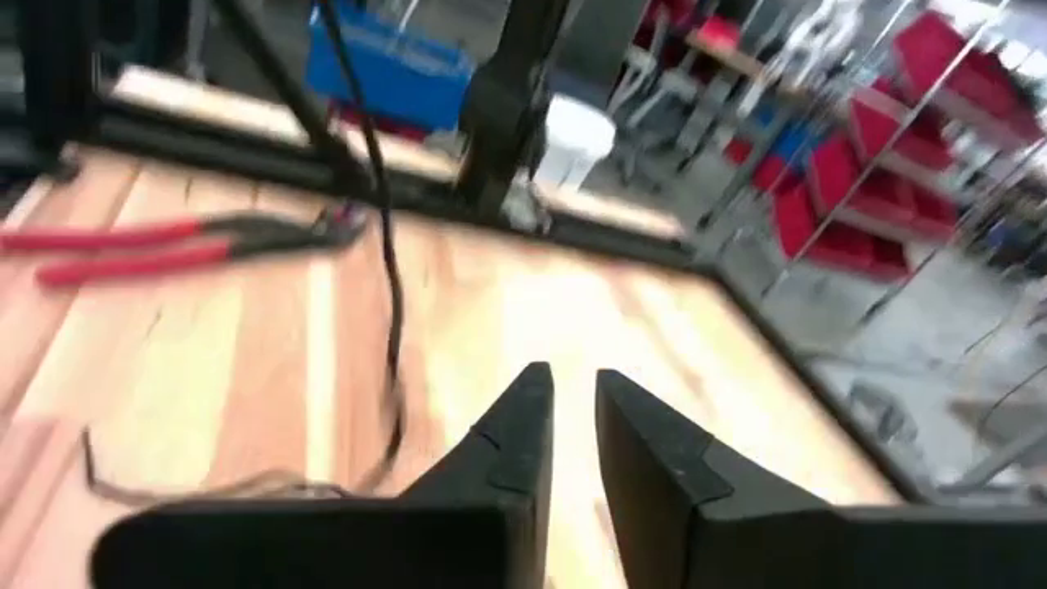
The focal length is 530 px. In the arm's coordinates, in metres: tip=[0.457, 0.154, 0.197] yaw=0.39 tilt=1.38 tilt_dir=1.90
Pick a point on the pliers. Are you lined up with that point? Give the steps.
Pliers: at (256, 234)
Spot straight below the gripper: below the image
Error right in the image ≈ -0.175 m
Error up in the image ≈ 0.287 m
Image right, in the arm's axes = (cos(yaw), sin(yaw)) = (cos(0.39), sin(0.39)) = (0.925, 0.380)
Image up, in the arm's axes = (-sin(yaw), cos(yaw)) = (-0.380, 0.925)
Move = error right · image right + error up · image up = -0.175 · (0.925, 0.380) + 0.287 · (-0.380, 0.925) = (-0.271, 0.199) m
Target = tip + move = (0.457, 0.154) + (-0.271, 0.199) = (0.186, 0.353) m
Distance to move = √((-0.271)² + 0.199²) = 0.336 m
Lined up (within 0.02 m)? 0.336 ≥ 0.02, so no
